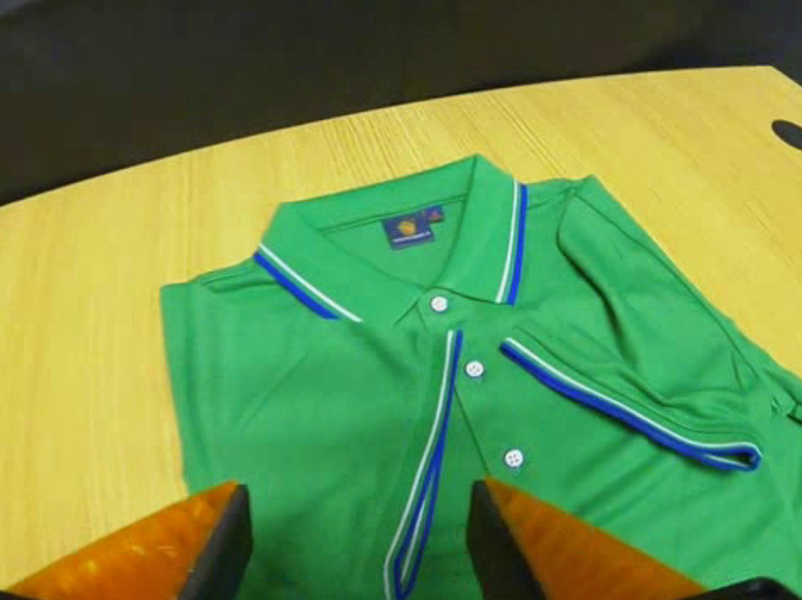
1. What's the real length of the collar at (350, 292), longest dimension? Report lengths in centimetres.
approx. 15.8 cm
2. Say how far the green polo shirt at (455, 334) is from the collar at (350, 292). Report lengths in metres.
approx. 0.064 m
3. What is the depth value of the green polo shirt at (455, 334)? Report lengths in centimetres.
approx. 27.0 cm
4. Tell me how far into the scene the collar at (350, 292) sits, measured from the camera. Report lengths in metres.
approx. 0.295 m
